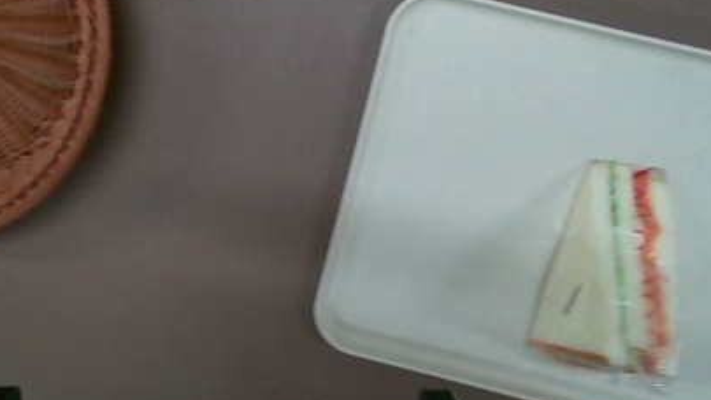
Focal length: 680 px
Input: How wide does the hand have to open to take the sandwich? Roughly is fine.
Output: Roughly 8 centimetres
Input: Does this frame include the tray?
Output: Yes
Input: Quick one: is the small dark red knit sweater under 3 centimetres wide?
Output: Small dark red knit sweater not found
